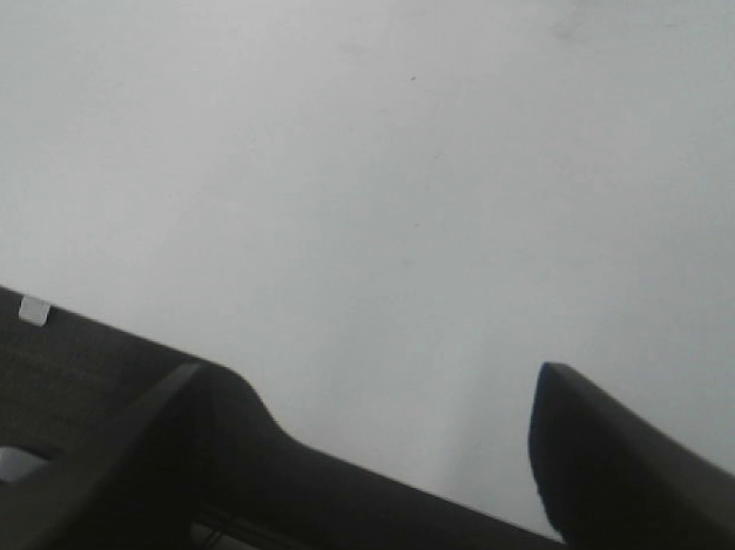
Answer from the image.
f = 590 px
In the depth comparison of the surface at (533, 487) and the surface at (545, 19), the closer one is the surface at (533, 487).
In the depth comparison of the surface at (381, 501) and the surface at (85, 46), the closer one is the surface at (381, 501).
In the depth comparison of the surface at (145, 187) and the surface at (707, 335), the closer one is the surface at (707, 335).
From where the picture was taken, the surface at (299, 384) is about 335 mm away.
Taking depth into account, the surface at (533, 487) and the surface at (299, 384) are 135 mm apart.
